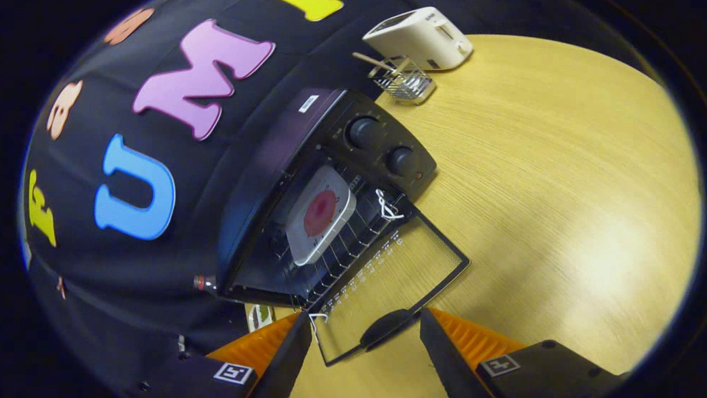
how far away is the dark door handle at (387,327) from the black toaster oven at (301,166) 23.8cm.
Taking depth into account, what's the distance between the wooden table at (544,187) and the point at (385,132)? 19.9cm.
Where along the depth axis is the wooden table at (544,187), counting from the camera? 20.7cm.
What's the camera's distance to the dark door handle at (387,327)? 24.7cm.
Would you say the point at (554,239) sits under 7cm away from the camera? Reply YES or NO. NO.
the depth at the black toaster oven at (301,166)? 23.0cm.
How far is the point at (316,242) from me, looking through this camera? 34.8cm.
